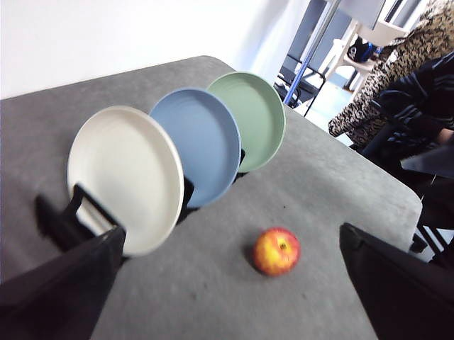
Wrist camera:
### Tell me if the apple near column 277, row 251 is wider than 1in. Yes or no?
Yes.

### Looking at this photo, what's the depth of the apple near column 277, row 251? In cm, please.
50.2

